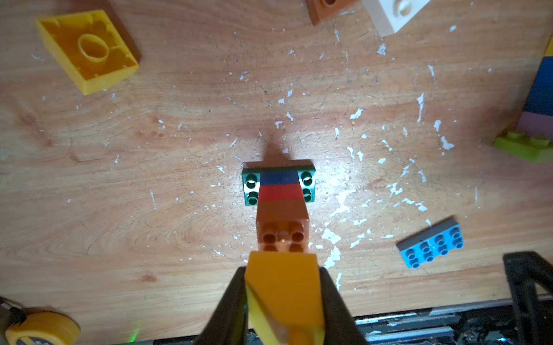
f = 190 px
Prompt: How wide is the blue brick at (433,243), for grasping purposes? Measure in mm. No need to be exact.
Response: 33 millimeters.

